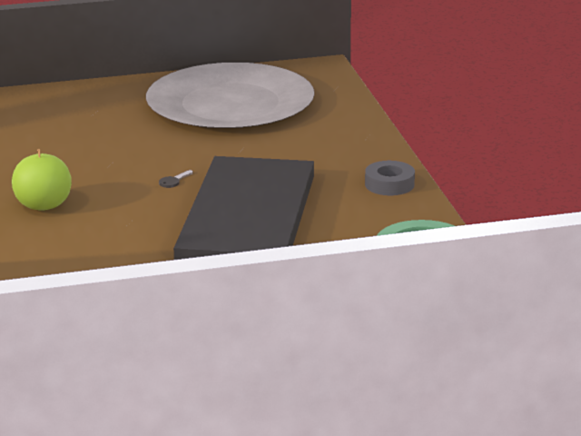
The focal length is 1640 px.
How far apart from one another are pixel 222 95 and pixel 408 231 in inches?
19.88

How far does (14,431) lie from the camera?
1.304 m

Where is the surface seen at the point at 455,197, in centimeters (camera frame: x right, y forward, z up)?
(36.8, 366.5, 4.6)

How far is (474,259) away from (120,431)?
12.55 inches

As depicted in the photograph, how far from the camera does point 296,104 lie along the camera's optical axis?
224.5 cm

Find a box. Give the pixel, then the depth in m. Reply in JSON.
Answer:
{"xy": [246, 206], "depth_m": 1.948}

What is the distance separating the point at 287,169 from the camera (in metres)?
2.039

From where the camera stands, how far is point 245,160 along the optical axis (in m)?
2.064

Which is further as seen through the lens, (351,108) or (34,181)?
(351,108)

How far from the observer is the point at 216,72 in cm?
235.8

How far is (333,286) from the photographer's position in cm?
131.1

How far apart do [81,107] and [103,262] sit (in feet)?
1.503

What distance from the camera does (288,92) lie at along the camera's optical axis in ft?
7.529

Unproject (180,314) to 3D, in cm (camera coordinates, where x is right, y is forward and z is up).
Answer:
(-8.7, 129.1, -7.6)

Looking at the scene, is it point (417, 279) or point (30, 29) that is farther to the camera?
point (30, 29)

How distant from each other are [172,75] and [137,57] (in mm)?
71

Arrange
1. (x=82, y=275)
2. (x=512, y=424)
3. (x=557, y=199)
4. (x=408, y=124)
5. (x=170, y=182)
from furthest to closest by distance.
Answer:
(x=408, y=124) > (x=557, y=199) > (x=170, y=182) > (x=512, y=424) > (x=82, y=275)

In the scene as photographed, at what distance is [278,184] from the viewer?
2000 mm

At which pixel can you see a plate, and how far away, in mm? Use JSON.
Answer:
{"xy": [230, 94], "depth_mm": 2302}
